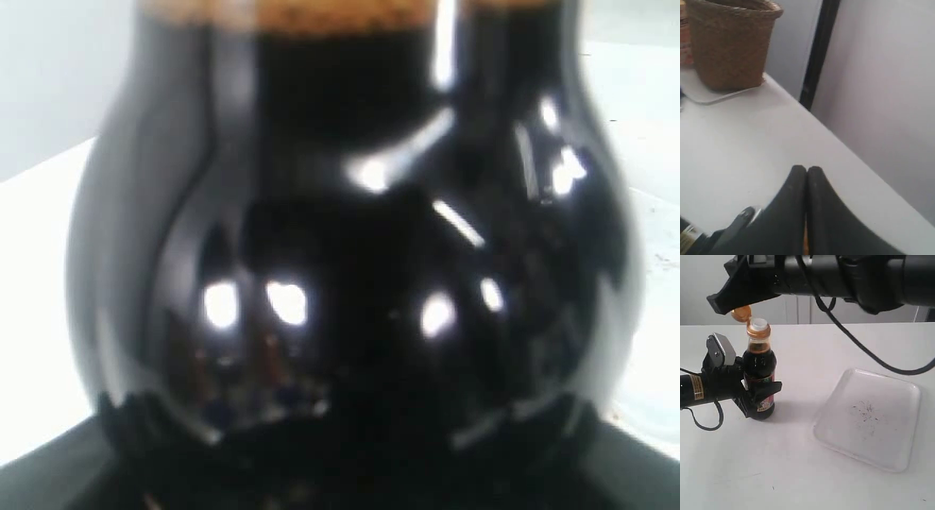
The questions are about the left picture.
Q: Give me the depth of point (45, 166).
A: 45.9 centimeters
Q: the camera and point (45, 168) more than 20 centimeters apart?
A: yes
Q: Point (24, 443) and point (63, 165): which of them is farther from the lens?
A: point (63, 165)
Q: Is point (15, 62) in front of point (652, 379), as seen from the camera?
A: no
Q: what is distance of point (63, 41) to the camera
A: 44.0 centimeters
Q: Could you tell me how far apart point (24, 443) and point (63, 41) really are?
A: 33.6 centimeters
